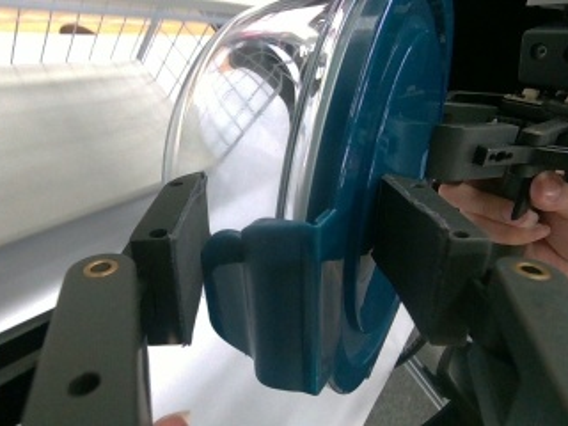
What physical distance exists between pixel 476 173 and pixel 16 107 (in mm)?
345

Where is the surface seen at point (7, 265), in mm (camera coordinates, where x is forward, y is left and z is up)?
(256, 190, -36)

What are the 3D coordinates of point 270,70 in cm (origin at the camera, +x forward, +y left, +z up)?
(12.2, 0.4, 4.5)

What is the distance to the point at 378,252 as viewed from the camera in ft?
0.388

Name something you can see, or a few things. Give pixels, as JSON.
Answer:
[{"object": "lidded glass container", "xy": [247, 114]}]

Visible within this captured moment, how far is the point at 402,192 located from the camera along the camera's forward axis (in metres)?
0.101

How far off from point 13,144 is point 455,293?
1.088 feet

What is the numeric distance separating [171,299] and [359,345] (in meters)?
0.090

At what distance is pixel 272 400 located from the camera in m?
0.325

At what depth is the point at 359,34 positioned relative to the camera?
97mm

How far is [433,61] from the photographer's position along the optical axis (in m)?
0.164

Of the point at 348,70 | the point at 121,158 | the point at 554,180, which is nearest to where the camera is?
the point at 348,70

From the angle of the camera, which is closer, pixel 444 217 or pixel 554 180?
pixel 444 217

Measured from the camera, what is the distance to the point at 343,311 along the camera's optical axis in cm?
12.0

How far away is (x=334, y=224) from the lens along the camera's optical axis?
9.5cm

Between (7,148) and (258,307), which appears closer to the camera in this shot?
(258,307)

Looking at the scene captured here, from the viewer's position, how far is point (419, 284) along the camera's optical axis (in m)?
0.092

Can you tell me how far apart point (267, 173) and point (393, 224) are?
38 millimetres
